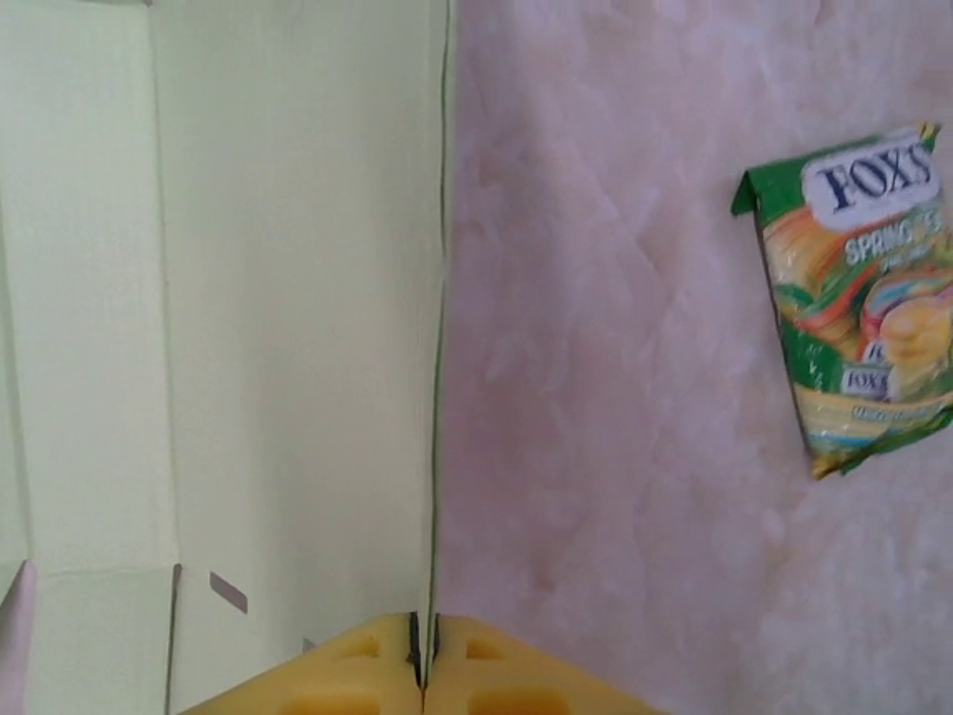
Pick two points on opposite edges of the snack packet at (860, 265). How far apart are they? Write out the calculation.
Actual span: about 14.1 cm
Edge pixels: (830, 149), (907, 443)
Span in the image = sqrt((907 - 830)^2 + (443 - 149)^2) = 304 px
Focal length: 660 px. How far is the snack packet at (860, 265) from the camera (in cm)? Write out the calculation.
Distance from the camera = focal length * actual span / span in the image = 660 * 14.1 / 304 = 30.6 cm
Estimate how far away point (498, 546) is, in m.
0.242
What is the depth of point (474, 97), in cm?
23.6
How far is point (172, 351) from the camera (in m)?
0.193
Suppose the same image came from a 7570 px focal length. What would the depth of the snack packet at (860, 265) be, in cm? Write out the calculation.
Distance from the camera = focal length * actual span / span in the image = 7570 * 14.1 / 304 = 351.1 cm
